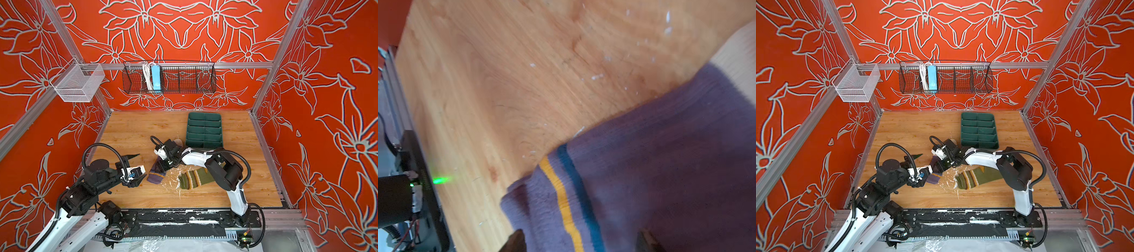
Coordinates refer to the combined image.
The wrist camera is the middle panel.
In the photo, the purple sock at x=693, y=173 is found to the right of the gripper.
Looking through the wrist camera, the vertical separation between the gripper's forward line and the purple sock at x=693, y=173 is 2.9 cm up.
